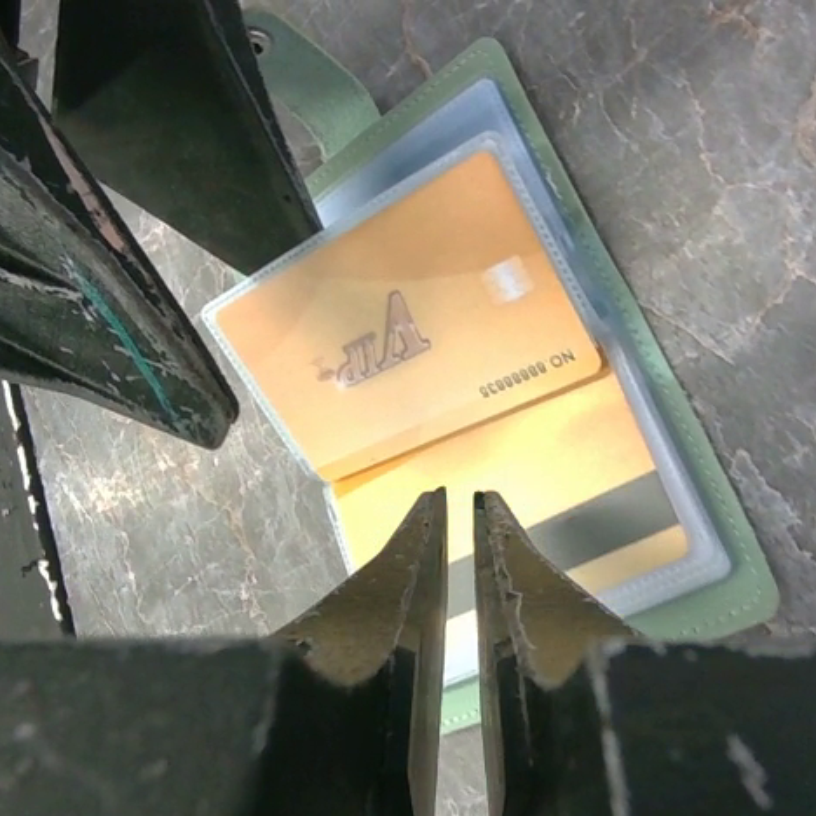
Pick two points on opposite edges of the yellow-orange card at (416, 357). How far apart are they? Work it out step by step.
Actual size: about 5.4 cm
Opposite edges: (350, 226), (454, 432)
Size in pixels = sqrt((454 - 350)^2 + (432 - 226)^2) = 231 px
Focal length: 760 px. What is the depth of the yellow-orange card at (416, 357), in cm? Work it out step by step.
Depth = focal length * actual size / size in pixels = 760 * 5.4 / 231 = 17.8 cm
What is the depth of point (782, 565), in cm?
16.8
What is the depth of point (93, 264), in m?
0.12
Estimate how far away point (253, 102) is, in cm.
15.9
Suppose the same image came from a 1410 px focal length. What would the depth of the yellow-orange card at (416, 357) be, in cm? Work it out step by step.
Depth = focal length * actual size / size in pixels = 1410 * 5.4 / 231 = 33.0 cm
